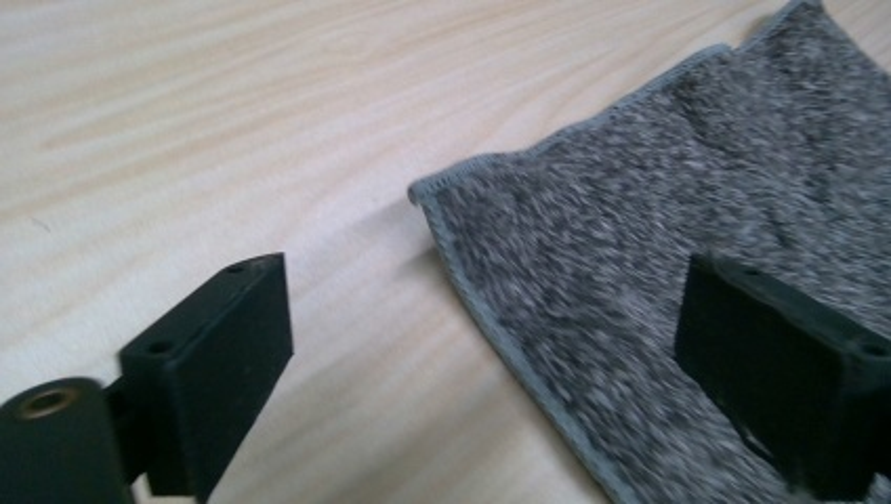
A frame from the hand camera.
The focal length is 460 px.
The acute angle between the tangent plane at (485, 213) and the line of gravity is 81 deg.
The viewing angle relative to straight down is 29 deg.
